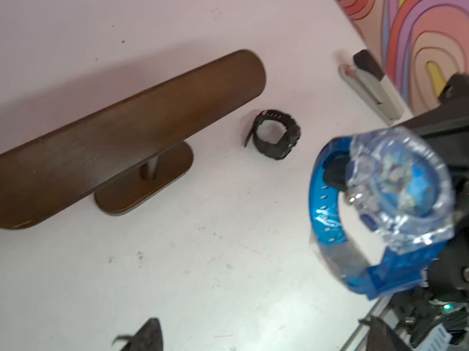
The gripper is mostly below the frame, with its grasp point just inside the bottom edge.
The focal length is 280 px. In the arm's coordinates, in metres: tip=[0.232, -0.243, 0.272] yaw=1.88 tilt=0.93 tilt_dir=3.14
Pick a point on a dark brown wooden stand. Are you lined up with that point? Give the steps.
Dark brown wooden stand: pixel (114, 140)
Spot straight below the gripper: (173, 310)
Error right in the image ≈ -0.072 m
Error up in the image ≈ 0.112 m
Image right, in the arm's axes = (cos(yaw), sin(yaw)) = (cos(1.88), sin(1.88)) = (-0.304, 0.953)
Image up, in the arm's axes = (-sin(yaw), cos(yaw)) = (-0.953, -0.304)
Move = error right · image right + error up · image up = -0.072 · (-0.304, 0.953) + 0.112 · (-0.953, -0.304) = (-0.085, -0.103) m
New position = tip + move = (0.232, -0.243) + (-0.085, -0.103) = (0.147, -0.346) m
Distance to move = √((-0.085)² + (-0.103)²) = 0.134 m
Lined up (within 0.02 m)? 0.134 ≥ 0.02, so no
